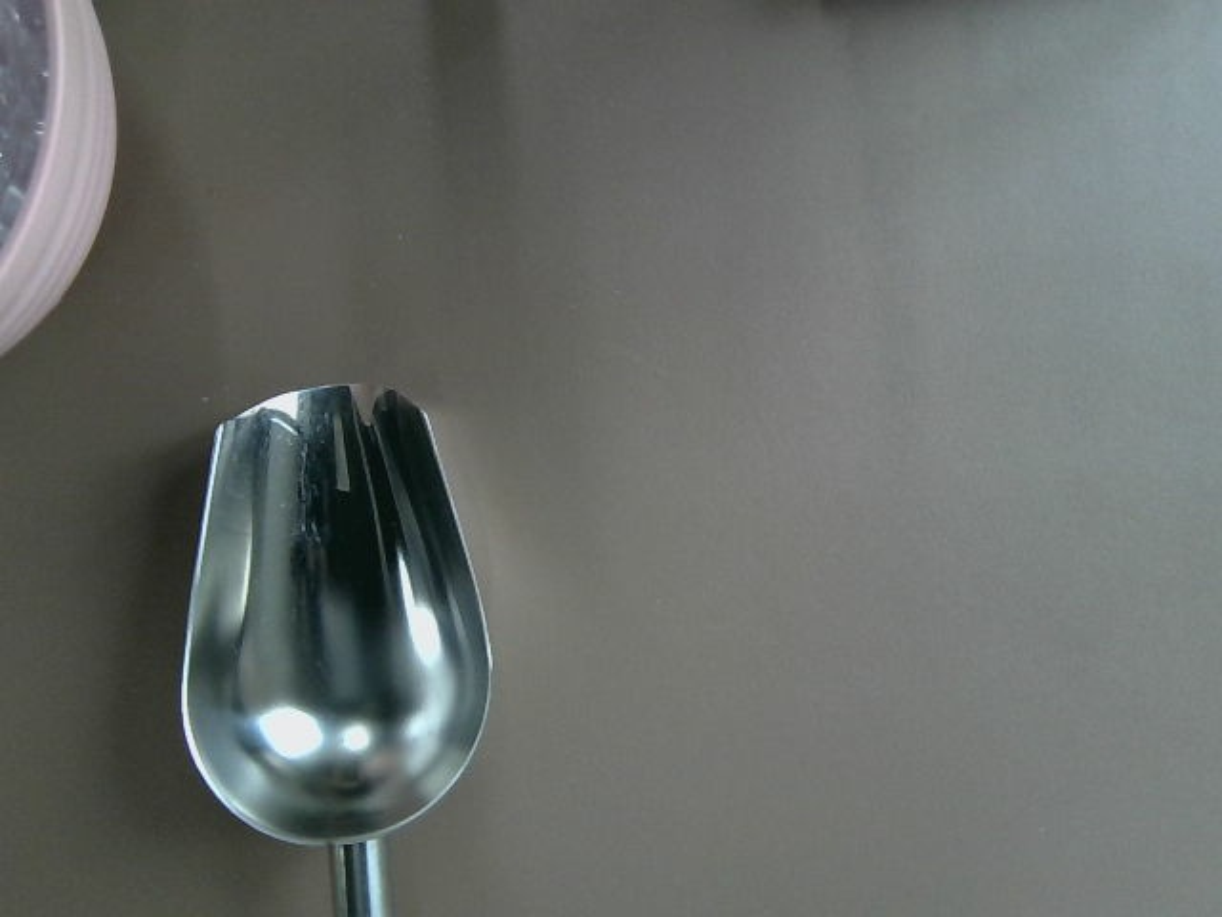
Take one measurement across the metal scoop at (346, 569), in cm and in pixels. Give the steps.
Actual size: about 15.2 cm
Edge pixels: (320, 842), (365, 386)
Size in pixels = sqrt((365 - 320)^2 + (842 - 386)^2) = 458 px
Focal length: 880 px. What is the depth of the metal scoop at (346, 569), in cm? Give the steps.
Depth = focal length * actual size / size in pixels = 880 * 15.2 / 458 = 29.2 cm
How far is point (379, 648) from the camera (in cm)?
29.7
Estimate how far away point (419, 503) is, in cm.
30.5
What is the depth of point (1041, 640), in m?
0.336
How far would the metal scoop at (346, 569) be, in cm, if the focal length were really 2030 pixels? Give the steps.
Depth = focal length * actual size / size in pixels = 2030 * 15.2 / 458 = 67.4 cm
